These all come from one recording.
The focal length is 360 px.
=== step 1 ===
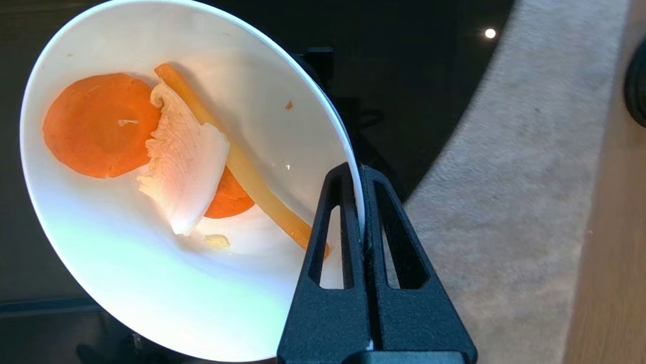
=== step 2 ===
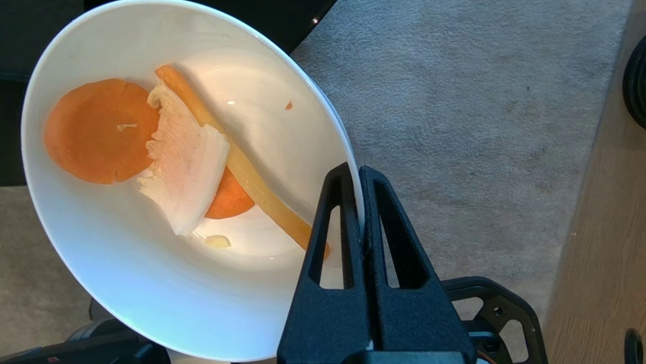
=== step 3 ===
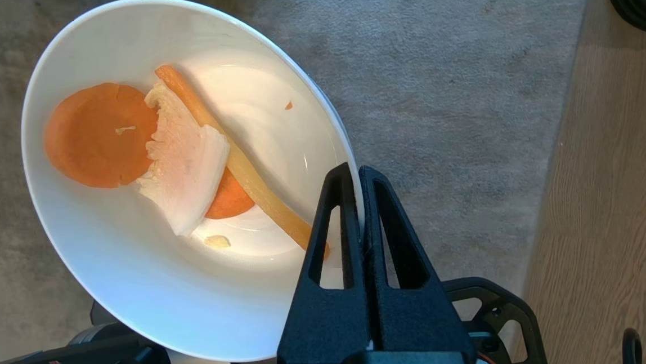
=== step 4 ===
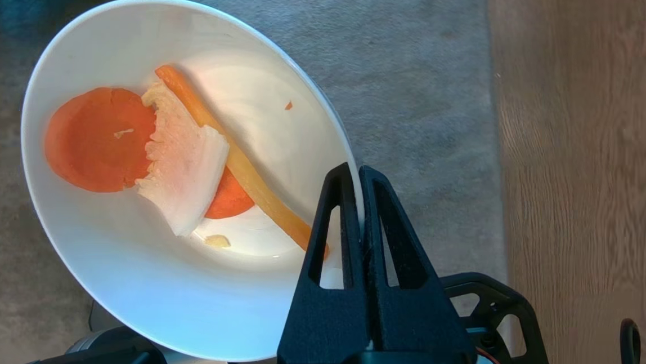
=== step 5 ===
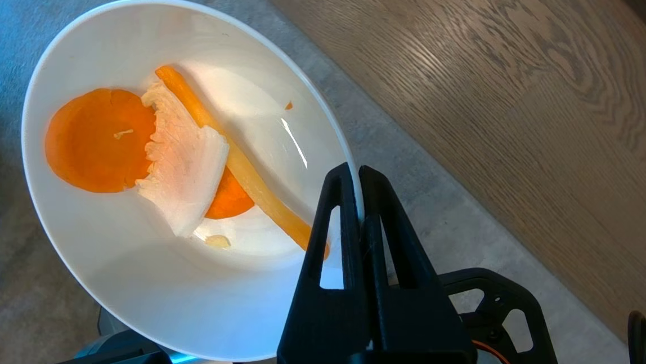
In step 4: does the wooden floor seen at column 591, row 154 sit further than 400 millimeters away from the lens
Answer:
Yes
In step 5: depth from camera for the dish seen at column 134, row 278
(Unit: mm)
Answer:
153 millimeters
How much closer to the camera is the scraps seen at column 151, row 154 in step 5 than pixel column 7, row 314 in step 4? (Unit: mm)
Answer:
777 millimeters
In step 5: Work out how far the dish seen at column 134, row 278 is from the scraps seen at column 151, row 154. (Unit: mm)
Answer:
53 millimeters
